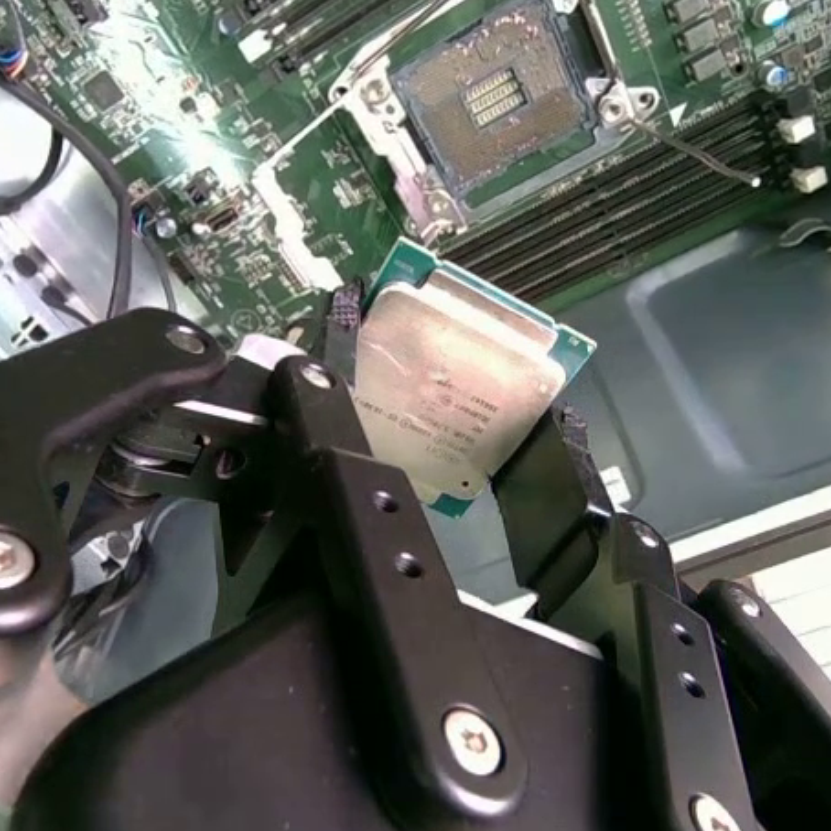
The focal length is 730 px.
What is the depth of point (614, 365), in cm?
26.5
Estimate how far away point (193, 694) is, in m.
0.064
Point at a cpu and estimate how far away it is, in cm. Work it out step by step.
Pixel: (456, 394)
Opposite edges: (357, 338), (528, 432)
Size in the image = √((528 - 357)² + (432 - 338)²) = 195 px
Actual size ≈ 4.1 cm
Distance from the camera = focal length × actual size / size in the image = 730 × 4.1 / 195 = 15.3 cm
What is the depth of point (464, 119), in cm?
26.1
